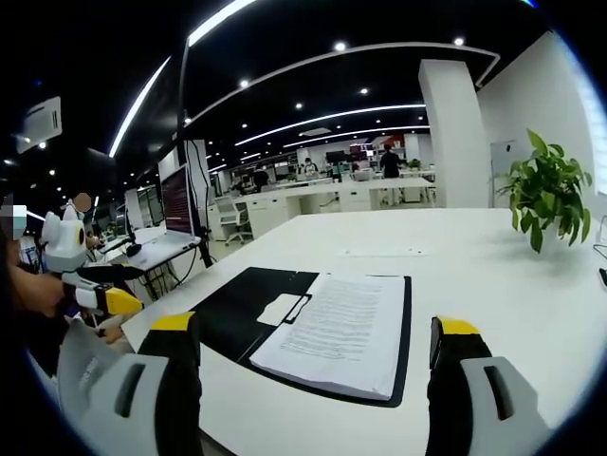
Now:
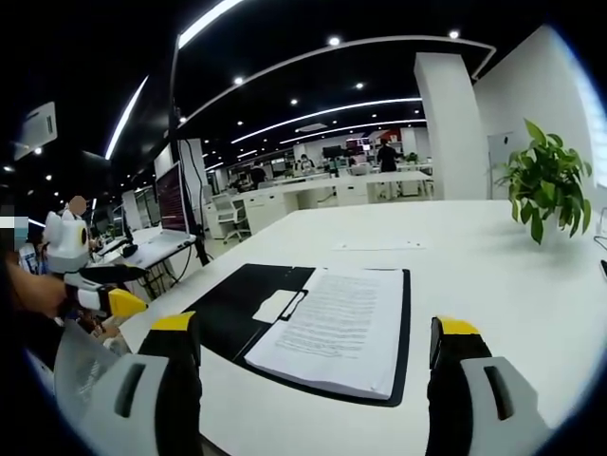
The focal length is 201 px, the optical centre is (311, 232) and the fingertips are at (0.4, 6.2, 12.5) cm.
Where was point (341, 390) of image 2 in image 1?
[343, 391]
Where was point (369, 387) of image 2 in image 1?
[371, 387]
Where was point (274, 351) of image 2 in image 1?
[279, 353]
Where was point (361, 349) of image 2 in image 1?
[363, 351]
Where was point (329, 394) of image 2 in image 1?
[331, 395]
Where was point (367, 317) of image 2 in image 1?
[369, 322]
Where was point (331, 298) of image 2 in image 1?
[334, 303]
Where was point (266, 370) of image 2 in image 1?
[271, 371]
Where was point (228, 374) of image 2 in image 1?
[230, 375]
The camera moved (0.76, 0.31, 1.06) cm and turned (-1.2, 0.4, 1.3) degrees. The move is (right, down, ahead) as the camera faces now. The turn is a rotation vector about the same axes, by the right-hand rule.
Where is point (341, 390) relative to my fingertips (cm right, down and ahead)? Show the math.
In image 1: (343, 391)
Lens distortion: too large to triangulate
Depth by eye ≈ 18.7 cm
Right of the camera ≈ 3.7 cm
Down from the camera ≈ 19.3 cm
From the fingertips = (right, down, depth) - fingertips = (3.7, 19.3, 18.7) - (0.4, 6.2, 12.5) = (3.3, 13.1, 6.2) cm
Between the fingers? no
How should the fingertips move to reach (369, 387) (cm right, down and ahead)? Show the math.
In image 1: (371, 387)
Lens distortion: too large to triangulate
Depth by eye ≈ 17.7 cm
Right of the camera ≈ 6.8 cm
Down from the camera ≈ 18.1 cm
From the fingertips = (right, down, depth) - fingertips = (6.8, 18.1, 17.7) - (0.4, 6.2, 12.5) = (6.4, 11.9, 5.2) cm
Between the fingers? no
